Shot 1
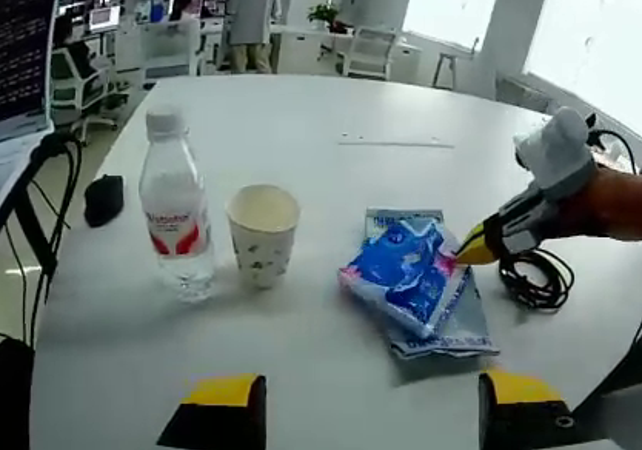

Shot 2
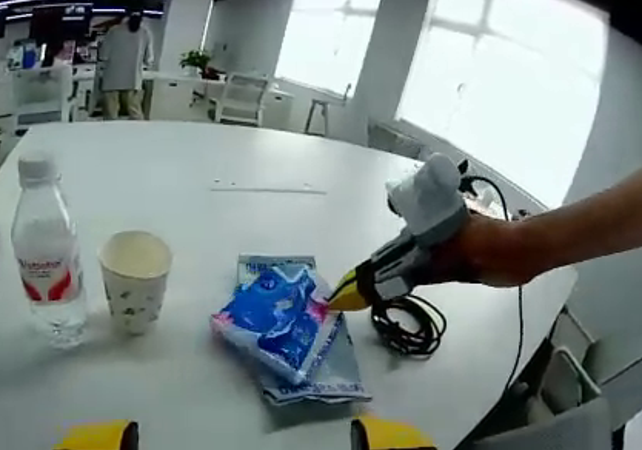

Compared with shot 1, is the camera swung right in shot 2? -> Yes.
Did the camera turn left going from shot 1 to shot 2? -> No.
